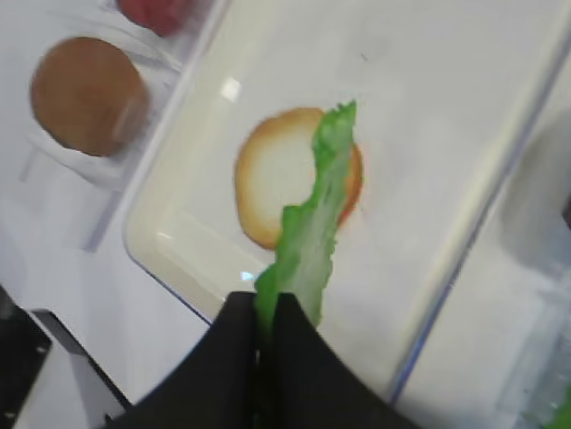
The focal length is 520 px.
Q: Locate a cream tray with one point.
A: column 175, row 235
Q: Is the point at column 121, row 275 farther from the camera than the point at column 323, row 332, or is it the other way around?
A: The point at column 121, row 275
